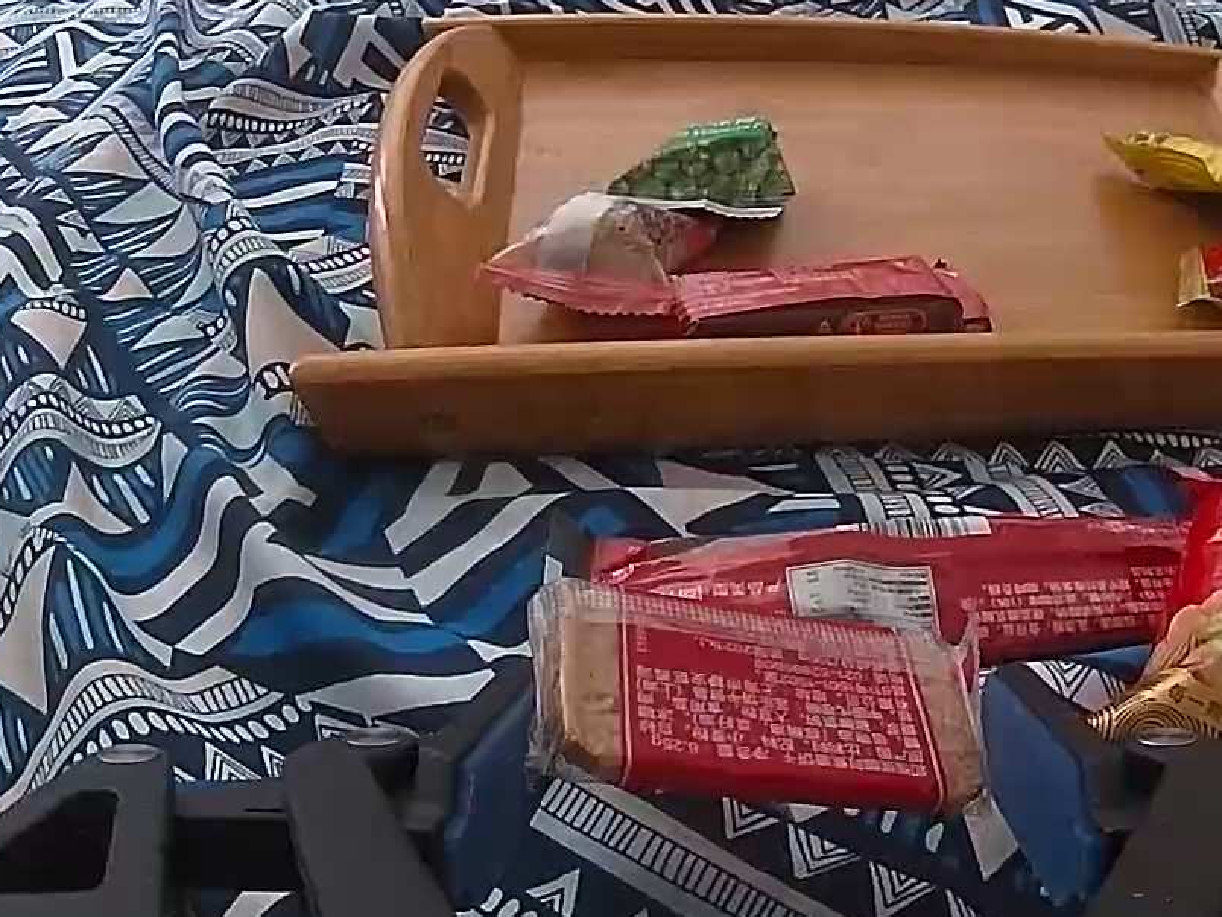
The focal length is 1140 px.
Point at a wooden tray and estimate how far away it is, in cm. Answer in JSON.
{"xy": [956, 148], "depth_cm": 38.0}
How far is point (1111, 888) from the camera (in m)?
0.07
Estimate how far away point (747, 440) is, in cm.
24.8
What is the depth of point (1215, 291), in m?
0.29
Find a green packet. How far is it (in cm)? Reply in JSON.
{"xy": [721, 168], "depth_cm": 30.0}
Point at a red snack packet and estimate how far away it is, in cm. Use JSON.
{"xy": [671, 697], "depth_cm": 14.2}
